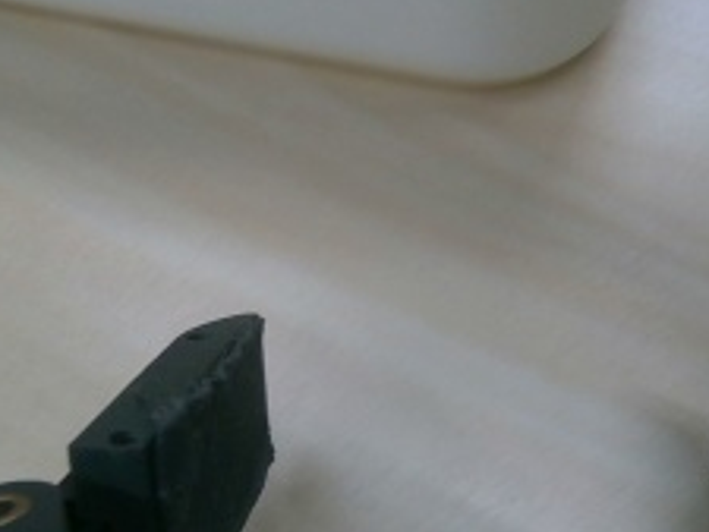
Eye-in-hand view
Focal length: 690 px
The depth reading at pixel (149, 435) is 7 cm.
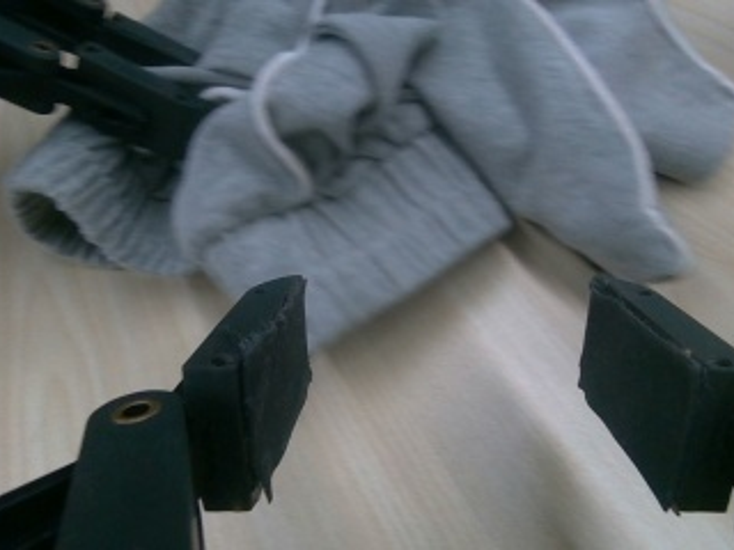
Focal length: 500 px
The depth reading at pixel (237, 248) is 15 cm.
